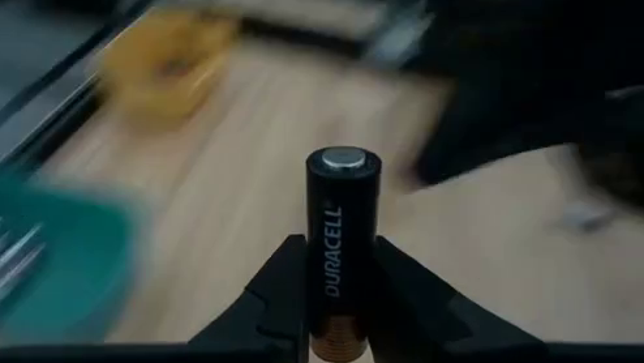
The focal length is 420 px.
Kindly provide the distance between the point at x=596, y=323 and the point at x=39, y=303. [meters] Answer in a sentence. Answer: The 3D distance between the point at x=596, y=323 and the point at x=39, y=303 comes to 0.443 m.
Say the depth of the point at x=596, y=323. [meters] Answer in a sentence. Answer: The distance from the camera to the point at x=596, y=323 is 0.367 m.
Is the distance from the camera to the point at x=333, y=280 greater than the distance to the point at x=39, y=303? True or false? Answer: false
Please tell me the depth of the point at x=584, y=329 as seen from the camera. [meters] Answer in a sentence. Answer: From where the picture was taken, the point at x=584, y=329 is about 0.361 m away.
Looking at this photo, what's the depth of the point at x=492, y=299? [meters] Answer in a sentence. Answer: From the look of it, the point at x=492, y=299 is 0.365 m from the camera.
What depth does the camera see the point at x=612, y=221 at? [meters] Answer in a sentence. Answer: Along the camera's viewing axis, the point at x=612, y=221 is 0.460 m out.
